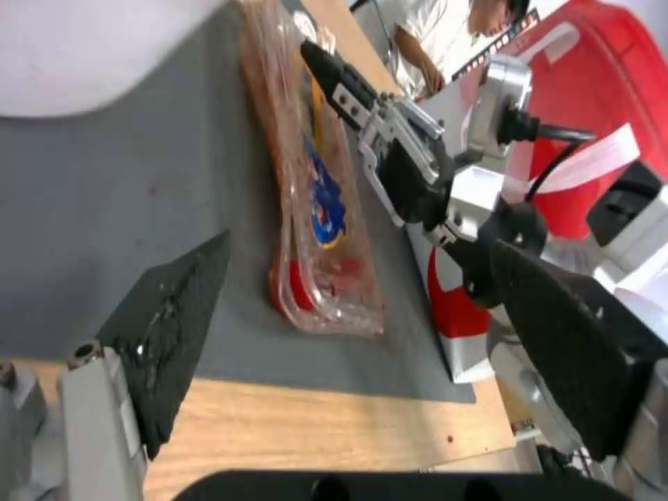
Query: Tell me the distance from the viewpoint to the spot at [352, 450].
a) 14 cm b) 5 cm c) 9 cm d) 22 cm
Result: d)
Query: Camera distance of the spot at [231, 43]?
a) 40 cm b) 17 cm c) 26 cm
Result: c)
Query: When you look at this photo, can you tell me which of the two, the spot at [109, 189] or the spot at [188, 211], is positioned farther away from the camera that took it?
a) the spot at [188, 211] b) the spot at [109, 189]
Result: a)
